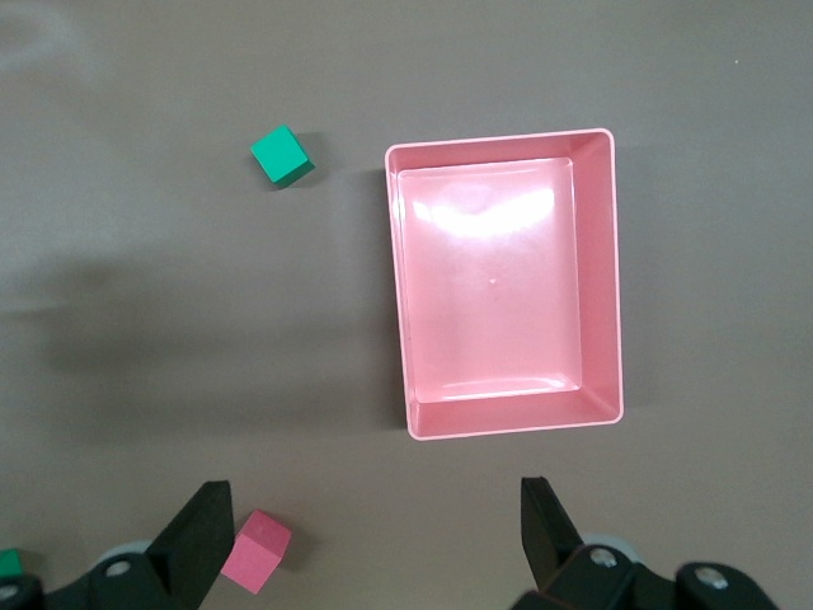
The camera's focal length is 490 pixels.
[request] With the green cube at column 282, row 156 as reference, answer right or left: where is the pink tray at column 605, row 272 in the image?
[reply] right
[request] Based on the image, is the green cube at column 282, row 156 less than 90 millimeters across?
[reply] yes
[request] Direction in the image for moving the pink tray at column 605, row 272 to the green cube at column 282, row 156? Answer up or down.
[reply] up
